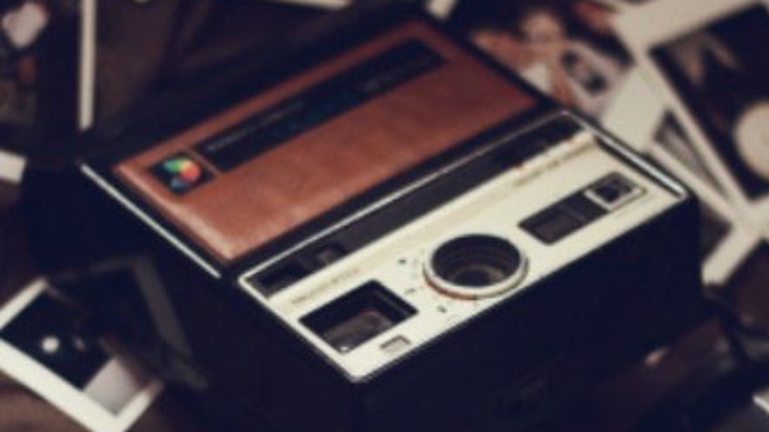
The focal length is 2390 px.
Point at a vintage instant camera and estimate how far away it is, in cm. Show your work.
Position in the image: (374, 248)
Endpoints: (35, 222), (696, 274)
Size in pixels = sqrt((696 - 35)**2 + (274 - 222)**2) = 663 px
True size ~ 18.0 cm
Distance = focal length * true size / size in pixels = 2390 * 18.0 / 663 = 64.9 cm
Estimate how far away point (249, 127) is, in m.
0.673
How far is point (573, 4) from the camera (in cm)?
78.9
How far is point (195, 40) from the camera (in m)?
0.757
